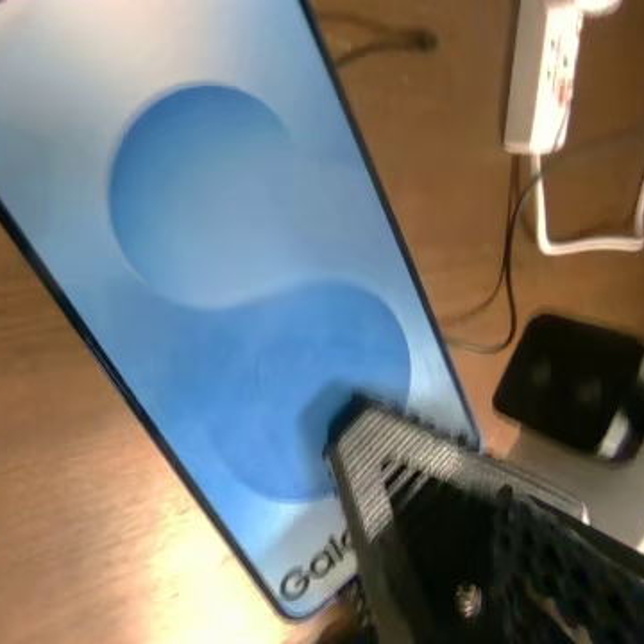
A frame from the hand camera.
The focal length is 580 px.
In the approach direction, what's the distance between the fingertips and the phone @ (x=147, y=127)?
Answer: It's 4.1cm.
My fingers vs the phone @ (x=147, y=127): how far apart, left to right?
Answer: Close to 1.6cm left.
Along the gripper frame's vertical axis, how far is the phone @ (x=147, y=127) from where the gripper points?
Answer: Shift 5.7cm up.
